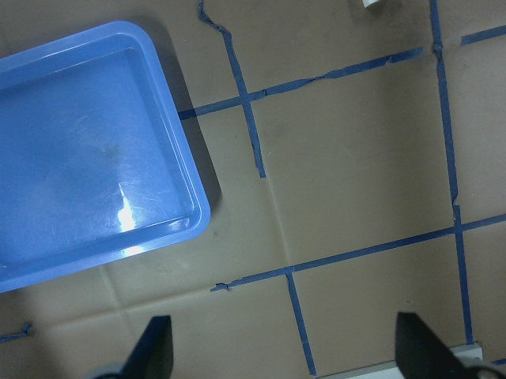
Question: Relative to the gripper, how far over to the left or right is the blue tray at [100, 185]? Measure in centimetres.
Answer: Left: 21.1 cm.

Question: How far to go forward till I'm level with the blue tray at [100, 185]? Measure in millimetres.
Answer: 318 mm.

